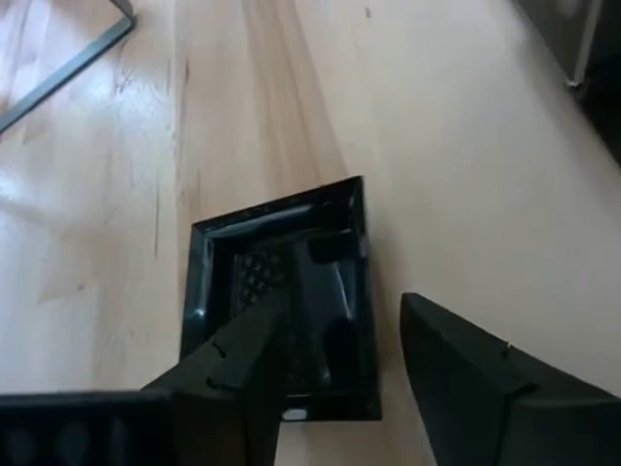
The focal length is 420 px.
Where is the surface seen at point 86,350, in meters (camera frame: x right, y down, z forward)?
(-0.091, 0.048, 0.168)

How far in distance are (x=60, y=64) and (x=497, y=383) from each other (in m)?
0.333

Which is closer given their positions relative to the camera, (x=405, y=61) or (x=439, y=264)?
(x=439, y=264)

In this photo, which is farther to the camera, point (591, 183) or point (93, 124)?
point (93, 124)

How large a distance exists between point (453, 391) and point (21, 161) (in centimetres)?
28.9

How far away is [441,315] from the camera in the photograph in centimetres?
8.9

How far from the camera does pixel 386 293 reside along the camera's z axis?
11.4cm

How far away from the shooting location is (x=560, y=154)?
105 millimetres

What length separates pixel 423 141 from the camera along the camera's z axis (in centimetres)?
12.6

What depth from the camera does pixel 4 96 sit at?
0.318 m

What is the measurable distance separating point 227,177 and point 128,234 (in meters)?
0.054

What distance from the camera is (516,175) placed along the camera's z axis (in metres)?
0.108

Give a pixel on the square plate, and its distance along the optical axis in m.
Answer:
(326, 295), 0.110 m

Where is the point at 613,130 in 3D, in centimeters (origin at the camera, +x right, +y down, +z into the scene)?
(7.0, -2.4, 9.6)

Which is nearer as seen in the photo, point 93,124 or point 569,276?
point 569,276

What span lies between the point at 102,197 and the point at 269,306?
14.5 cm

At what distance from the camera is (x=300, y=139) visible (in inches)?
5.96

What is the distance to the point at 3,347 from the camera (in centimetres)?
19.7
